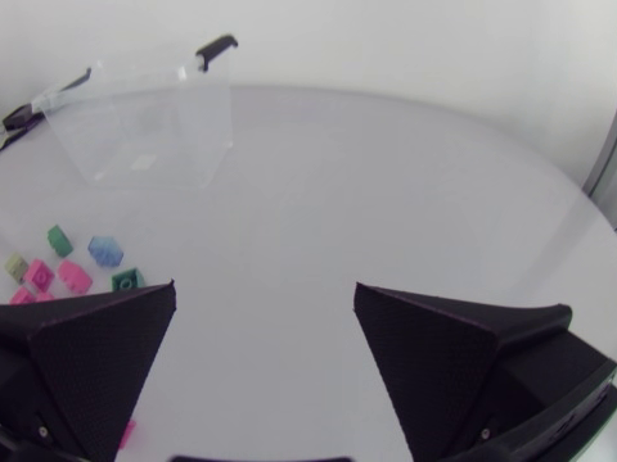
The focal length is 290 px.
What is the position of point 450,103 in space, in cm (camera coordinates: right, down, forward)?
(34.5, -29.2, 58.6)

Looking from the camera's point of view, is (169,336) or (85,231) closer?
(169,336)

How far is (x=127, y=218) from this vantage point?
1.101 feet

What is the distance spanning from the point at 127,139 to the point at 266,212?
20.2 centimetres

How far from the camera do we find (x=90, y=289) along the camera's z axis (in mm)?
261

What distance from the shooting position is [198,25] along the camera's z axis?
1.723 ft

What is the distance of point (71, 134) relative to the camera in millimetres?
294

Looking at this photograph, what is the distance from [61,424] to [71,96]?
0.370m

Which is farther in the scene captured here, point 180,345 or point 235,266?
point 235,266

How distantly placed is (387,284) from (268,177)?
21.5 centimetres

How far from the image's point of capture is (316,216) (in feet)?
1.139

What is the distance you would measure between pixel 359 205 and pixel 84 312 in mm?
336

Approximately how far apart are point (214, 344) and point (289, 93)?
55.2cm

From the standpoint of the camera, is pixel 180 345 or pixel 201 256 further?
pixel 201 256

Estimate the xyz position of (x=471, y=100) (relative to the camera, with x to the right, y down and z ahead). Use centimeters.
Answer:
(39.6, -29.7, 56.6)

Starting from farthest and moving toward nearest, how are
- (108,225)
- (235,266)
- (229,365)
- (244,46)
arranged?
(244,46), (108,225), (235,266), (229,365)

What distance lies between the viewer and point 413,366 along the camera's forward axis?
0.069m

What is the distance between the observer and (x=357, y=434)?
191 millimetres

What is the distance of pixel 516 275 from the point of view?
290 millimetres

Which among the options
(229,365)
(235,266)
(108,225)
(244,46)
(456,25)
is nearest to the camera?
(229,365)

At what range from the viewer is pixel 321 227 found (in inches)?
13.17

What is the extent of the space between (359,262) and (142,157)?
0.983 feet

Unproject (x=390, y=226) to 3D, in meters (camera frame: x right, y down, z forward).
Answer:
(0.097, -0.005, 0.339)
